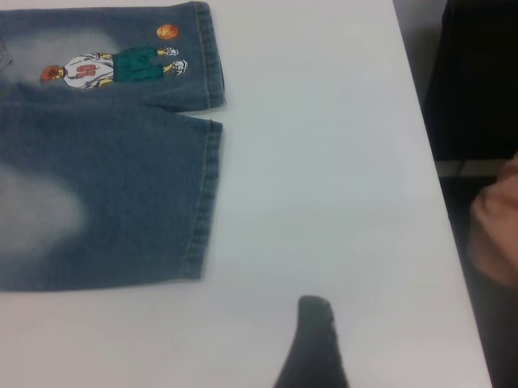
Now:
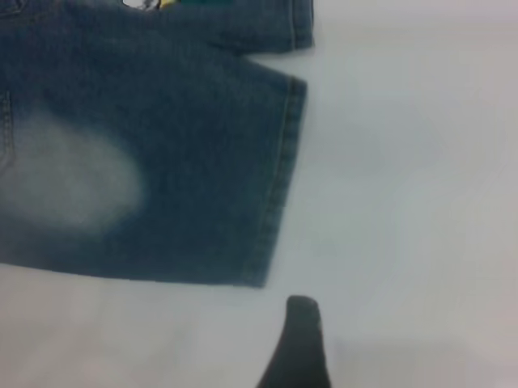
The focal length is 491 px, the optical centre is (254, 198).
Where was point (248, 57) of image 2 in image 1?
[173, 113]
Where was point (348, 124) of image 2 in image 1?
[258, 149]
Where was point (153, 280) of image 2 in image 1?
[96, 287]
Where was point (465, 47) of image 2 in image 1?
[340, 91]
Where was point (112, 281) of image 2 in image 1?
[57, 293]
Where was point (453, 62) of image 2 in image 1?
[333, 101]
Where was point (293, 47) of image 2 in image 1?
[208, 103]
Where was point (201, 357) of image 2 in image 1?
[145, 347]
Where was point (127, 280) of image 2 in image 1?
[71, 290]
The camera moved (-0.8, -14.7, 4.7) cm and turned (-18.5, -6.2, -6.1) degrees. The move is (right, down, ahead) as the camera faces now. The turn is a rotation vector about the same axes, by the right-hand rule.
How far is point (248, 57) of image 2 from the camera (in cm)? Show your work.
Match in image 1: (173, 113)
Lens distortion: small
Corrected for the turn = (173, 113) rotated by (18.5, 6.2, 6.1) degrees = (240, -71)
Parallax in y = -71 - 57 = -128 px
Pixels from centre = -71 - 198 = -269 px
Depth = (focal length * move down - pixels from centre * move ahead) / parallax = (491 * (-14.7) - (-269) * 4.7) / (-128) = (-7217.7 - (-1264.3)) / (-128) = -5953.4 / (-128) = 46.5 cm
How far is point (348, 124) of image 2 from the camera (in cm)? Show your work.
Match in image 1: (258, 149)
Lens distortion: small
Corrected for the turn = (258, 149) rotated by (18.5, 6.2, 6.1) degrees = (329, -20)
Parallax in y = -20 - 124 = -144 px
Pixels from centre = -20 - 198 = -218 px
Depth = (focal length * move down - pixels from centre * move ahead) / parallax = (491 * (-14.7) - (-218) * 4.7) / (-144) = (-7217.7 - (-1024.6)) / (-144) = -6193.1 / (-144) = 43.0 cm
